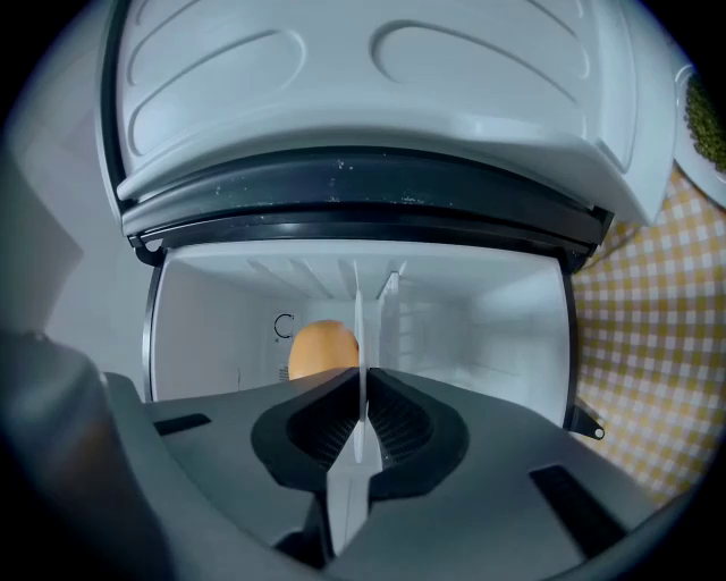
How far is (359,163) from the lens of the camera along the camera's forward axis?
0.210ft

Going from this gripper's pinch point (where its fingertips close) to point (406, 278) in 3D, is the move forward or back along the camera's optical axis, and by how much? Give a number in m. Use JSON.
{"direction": "forward", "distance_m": 0.064}

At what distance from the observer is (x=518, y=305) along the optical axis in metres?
0.176

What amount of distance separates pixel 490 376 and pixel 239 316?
41.0cm

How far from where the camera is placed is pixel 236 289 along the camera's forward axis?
0.735ft

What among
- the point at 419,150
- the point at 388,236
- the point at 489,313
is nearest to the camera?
the point at 419,150

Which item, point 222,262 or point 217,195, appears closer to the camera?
point 217,195

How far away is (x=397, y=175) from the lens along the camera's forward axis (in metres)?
0.067

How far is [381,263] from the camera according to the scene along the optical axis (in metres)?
0.139

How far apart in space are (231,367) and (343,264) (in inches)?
9.58

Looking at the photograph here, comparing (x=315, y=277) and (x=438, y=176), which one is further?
(x=315, y=277)

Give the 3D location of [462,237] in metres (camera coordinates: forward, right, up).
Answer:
(0.116, 0.073, 0.038)

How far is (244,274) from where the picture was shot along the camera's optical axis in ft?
0.539

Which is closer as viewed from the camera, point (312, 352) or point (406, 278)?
point (312, 352)

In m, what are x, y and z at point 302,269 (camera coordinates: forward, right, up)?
(0.151, -0.057, 0.017)

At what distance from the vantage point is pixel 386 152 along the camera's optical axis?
0.203 ft

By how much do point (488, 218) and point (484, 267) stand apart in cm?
7.6

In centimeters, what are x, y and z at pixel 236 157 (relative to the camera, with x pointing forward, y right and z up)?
(6.0, -6.3, 6.5)

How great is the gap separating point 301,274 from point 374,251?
3.26 inches

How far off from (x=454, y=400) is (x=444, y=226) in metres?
0.093

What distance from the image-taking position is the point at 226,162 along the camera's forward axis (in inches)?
2.38

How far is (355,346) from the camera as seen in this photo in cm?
13.4

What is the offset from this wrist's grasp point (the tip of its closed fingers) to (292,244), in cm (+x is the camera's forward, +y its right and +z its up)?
(1.6, -4.8, 8.6)

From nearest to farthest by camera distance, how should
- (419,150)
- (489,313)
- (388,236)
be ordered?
(419,150)
(388,236)
(489,313)

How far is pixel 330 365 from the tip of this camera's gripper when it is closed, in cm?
2.4

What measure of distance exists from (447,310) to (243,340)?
1.238 ft

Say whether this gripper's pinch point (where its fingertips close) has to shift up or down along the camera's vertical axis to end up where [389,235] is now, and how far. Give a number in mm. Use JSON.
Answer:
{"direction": "up", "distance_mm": 91}
